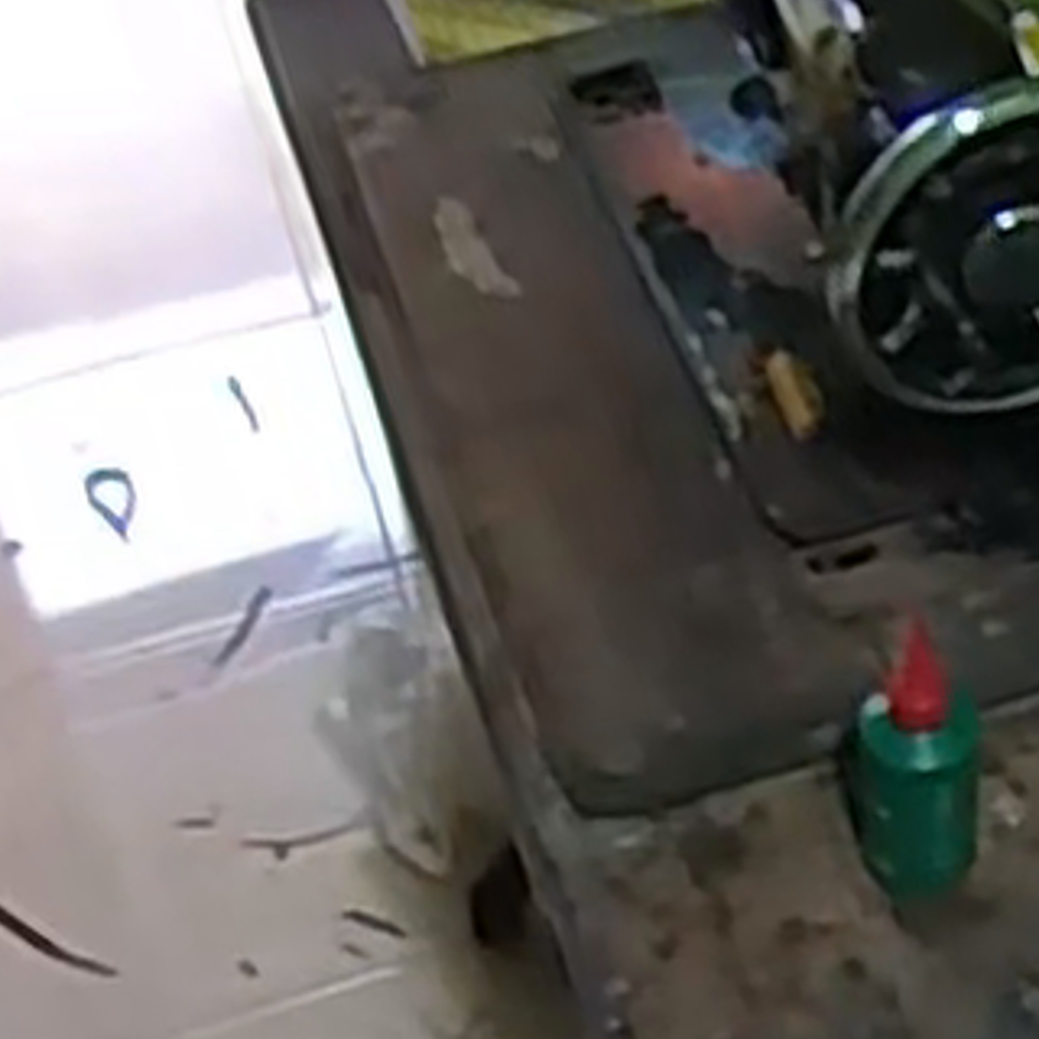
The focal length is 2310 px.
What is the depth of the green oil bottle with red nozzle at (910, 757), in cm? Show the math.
Edge pixels: (912, 617), (912, 900)
Physical size ≈ 10.1 cm
Size in the image = 900 − 617 = 283 px
Distance from the camera = focal length × physical size / size in the image = 2310 × 10.1 / 283 = 82.4 cm
